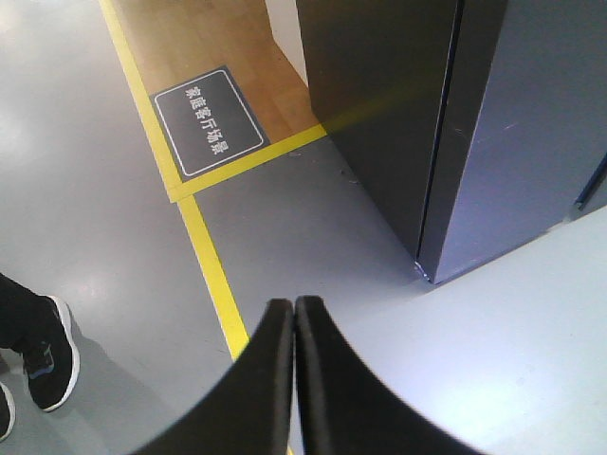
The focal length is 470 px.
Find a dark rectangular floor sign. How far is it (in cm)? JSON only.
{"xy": [209, 120], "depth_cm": 152.6}
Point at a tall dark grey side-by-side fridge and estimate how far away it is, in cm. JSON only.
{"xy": [494, 122], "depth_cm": 65.2}
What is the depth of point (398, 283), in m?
1.14
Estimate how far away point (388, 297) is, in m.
1.13
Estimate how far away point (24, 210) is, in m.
1.47
